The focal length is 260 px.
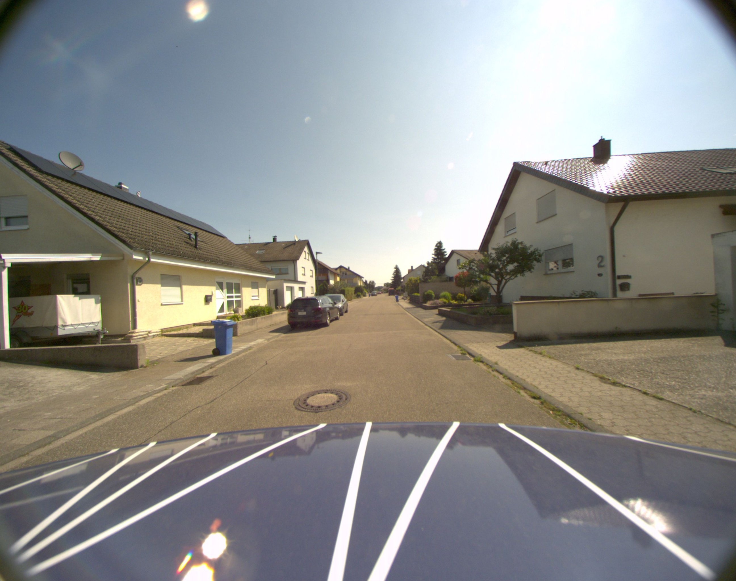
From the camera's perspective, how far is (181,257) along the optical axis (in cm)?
1114

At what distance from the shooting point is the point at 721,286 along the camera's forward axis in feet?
21.3

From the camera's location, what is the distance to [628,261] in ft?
31.6

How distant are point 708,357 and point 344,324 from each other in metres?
11.6

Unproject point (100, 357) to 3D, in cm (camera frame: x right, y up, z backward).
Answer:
(-606, -144, -582)

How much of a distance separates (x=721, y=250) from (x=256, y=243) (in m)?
44.8

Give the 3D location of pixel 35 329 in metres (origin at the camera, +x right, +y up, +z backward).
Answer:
(-9.60, -1.03, -7.42)

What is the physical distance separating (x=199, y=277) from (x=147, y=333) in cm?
417

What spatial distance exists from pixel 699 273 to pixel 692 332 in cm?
511

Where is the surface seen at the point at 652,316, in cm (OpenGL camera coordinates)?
(737, -59, -672)

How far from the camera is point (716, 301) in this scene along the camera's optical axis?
660cm

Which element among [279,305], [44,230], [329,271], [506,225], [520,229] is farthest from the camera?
[329,271]

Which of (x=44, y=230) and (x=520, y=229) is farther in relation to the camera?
(x=520, y=229)

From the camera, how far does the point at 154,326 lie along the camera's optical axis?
33.7ft

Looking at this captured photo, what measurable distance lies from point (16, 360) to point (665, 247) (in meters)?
19.6

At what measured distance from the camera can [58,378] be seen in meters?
5.55

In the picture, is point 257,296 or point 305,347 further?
point 257,296

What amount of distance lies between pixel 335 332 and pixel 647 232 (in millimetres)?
12440

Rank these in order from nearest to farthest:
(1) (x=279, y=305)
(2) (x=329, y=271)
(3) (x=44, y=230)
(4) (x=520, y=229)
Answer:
(3) (x=44, y=230)
(4) (x=520, y=229)
(1) (x=279, y=305)
(2) (x=329, y=271)

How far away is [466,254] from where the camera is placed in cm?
3884

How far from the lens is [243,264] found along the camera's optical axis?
55.6 feet

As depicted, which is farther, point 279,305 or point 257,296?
point 279,305

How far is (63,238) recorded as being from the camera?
9182 mm
